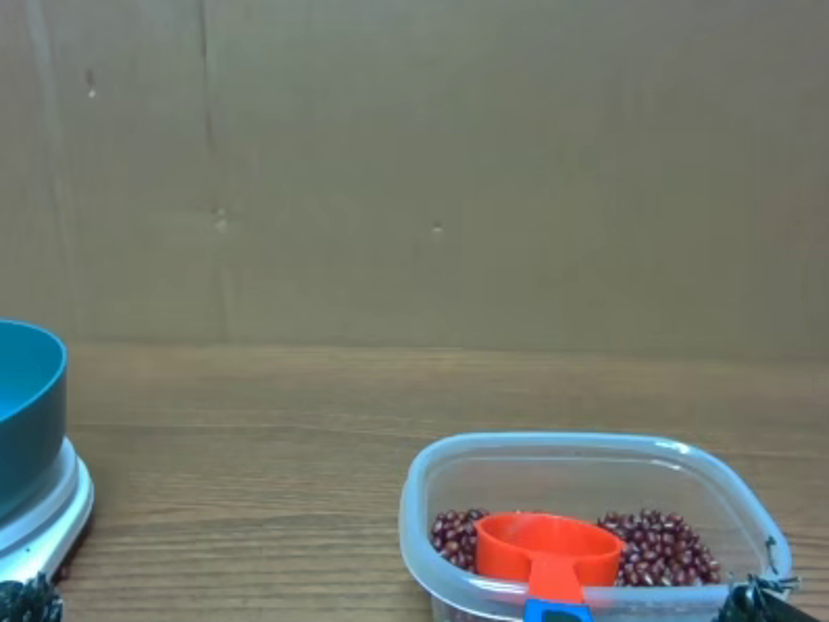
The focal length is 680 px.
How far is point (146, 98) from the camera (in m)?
0.556
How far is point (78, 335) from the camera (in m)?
0.650
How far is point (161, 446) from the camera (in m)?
0.477
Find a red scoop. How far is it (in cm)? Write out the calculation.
Location: (513, 554)
Endpoints: (478, 543), (617, 570)
Size in pixels = sqrt((617 - 478)^2 + (570 - 543)^2) = 142 px
True size: about 5.9 cm
Depth = focal length * true size / size in pixels = 680 * 5.9 / 142 = 28.3 cm
